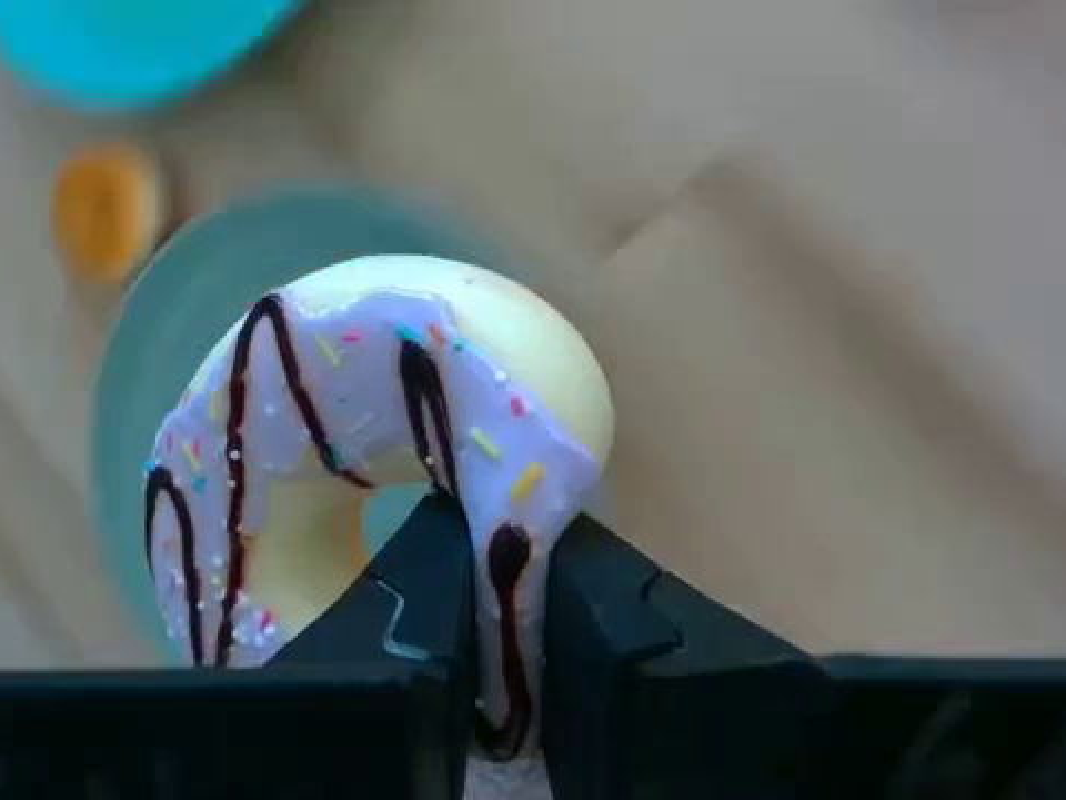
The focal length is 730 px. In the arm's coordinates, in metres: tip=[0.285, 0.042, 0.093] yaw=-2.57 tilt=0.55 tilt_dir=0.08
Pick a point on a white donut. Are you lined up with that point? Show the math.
White donut: at (403, 343)
Where the gripper would land: (654, 431)
Error right in the image: about -0.007 m
Error up in the image: about 0.027 m
Image right, in the arm's axes = (cos(yaw), sin(yaw)) = (cos(-2.57), sin(-2.57)) = (-0.841, -0.541)
Image up, in the arm's axes = (-sin(yaw), cos(yaw)) = (0.541, -0.841)
Move = error right * image right + error up * image up = -0.007 * (-0.841, -0.541) + 0.027 * (0.541, -0.841) = (0.020, -0.019) m
New position = tip + move = (0.285, 0.042) + (0.020, -0.019) = (0.305, 0.023) m
Length of the move = sqrt(0.020^2 + (-0.019)^2) = 0.028 m
Lined up (within 0.02 m)? 0.028 >= 0.02, so no
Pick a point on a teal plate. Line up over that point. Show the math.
Teal plate: at (289, 232)
Where the gripper would land: (654, 431)
Error right in the image: about -0.115 m
Error up in the image: about 0.058 m
Image right, in the arm's axes = (cos(yaw), sin(yaw)) = (cos(-2.57), sin(-2.57)) = (-0.841, -0.541)
Image up, in the arm's axes = (-sin(yaw), cos(yaw)) = (0.541, -0.841)
Move = error right * image right + error up * image up = -0.115 * (-0.841, -0.541) + 0.058 * (0.541, -0.841) = (0.128, 0.013) m
New position = tip + move = (0.285, 0.042) + (0.128, 0.013) = (0.413, 0.055) m
Length of the move = sqrt(0.128^2 + 0.013^2) = 0.129 m
Already lined up (within 0.02 m)? 0.129 >= 0.02, so no
